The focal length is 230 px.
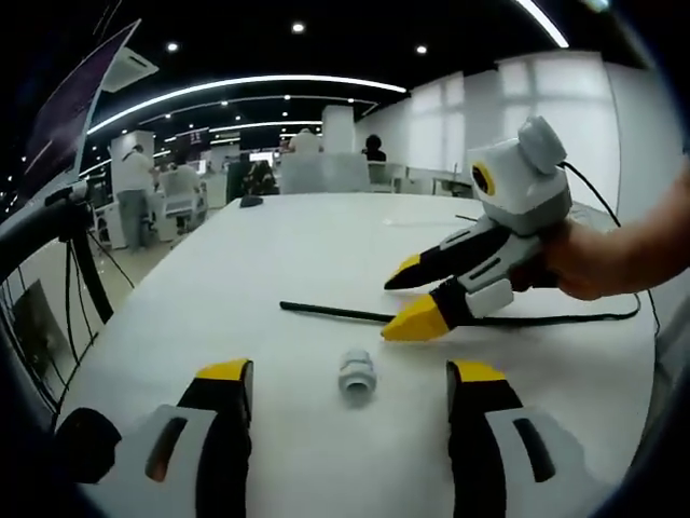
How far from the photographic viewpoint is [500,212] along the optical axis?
0.14 m

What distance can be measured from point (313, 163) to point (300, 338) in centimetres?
104.8

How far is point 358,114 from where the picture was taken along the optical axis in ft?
19.46

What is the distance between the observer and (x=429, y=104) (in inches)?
133.29

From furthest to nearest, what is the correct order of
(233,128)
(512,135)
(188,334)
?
(233,128) > (512,135) > (188,334)

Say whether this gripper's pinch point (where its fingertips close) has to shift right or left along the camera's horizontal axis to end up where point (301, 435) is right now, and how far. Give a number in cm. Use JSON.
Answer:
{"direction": "left", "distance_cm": 3.0}

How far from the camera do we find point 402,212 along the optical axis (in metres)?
0.69

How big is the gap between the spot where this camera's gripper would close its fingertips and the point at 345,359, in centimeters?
2.6

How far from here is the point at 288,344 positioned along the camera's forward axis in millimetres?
168

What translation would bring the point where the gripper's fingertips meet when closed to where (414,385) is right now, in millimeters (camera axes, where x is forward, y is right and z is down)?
(17, 41, 25)

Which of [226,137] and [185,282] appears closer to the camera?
[185,282]

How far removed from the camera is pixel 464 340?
0.17 m

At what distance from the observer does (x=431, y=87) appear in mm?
3183

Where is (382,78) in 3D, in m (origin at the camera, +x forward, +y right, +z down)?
(3.576, 0.699, -3.813)

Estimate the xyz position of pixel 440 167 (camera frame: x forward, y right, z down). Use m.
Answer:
(3.526, 1.607, -1.643)

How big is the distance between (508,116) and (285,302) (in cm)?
335.4

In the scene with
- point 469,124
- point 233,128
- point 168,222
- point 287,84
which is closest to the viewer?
point 168,222

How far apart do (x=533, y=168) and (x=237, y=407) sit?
201 mm

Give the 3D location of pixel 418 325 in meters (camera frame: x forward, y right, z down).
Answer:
(0.151, 0.050, 0.045)

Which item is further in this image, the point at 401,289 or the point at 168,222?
the point at 168,222

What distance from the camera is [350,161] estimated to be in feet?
3.59

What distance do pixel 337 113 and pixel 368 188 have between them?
18.619ft

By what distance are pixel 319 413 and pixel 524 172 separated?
19.8 cm

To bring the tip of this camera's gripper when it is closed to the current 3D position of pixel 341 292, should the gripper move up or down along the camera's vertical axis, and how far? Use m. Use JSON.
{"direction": "up", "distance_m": 0.025}

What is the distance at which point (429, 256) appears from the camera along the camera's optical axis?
20.3 cm

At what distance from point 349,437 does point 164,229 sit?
136.52 inches

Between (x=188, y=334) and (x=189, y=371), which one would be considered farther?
(x=188, y=334)
